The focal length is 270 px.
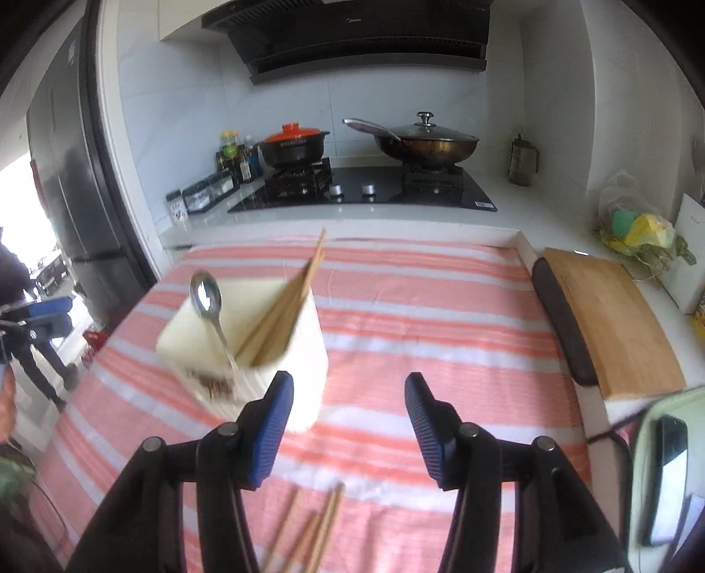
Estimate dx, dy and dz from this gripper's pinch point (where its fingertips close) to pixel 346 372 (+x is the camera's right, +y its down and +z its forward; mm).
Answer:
(-2, 52, 215)

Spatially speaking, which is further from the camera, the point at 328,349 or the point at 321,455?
the point at 328,349

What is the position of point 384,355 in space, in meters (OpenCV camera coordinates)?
(0.048, 0.068, 0.358)

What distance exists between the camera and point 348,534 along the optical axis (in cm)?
19.3

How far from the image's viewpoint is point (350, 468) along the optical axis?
248 millimetres

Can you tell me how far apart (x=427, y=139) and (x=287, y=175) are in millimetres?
450

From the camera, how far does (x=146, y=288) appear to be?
2.681 feet

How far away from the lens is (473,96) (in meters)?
0.721

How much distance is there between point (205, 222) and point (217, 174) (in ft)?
0.946

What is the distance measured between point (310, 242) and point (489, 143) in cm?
84.0

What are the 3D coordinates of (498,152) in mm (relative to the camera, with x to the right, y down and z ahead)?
(603, -609, 836)

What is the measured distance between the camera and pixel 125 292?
89.0cm

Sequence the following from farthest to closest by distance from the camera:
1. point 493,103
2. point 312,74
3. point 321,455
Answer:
1. point 312,74
2. point 493,103
3. point 321,455

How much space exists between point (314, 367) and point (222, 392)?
102mm

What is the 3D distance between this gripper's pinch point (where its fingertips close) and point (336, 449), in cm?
18.4

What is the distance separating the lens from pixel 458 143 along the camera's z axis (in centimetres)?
58.2

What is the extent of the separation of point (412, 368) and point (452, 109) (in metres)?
0.996

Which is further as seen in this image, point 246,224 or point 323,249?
point 246,224

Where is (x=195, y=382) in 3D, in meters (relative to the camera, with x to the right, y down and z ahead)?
(-0.160, 0.081, 0.243)

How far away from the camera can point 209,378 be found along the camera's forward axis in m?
0.228

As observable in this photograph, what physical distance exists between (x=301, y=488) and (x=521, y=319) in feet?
1.317

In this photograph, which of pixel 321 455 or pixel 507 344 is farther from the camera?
pixel 507 344

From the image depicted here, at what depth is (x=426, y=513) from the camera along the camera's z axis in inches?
7.89

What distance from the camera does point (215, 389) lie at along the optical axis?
0.784ft

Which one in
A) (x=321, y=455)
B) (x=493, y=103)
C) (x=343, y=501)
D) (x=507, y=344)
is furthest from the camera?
(x=493, y=103)

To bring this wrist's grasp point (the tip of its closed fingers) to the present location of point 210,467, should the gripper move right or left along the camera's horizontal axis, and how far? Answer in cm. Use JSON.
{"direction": "left", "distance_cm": 3.7}

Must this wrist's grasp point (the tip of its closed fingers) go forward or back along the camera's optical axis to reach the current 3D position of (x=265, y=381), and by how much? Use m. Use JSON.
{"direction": "forward", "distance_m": 0.085}
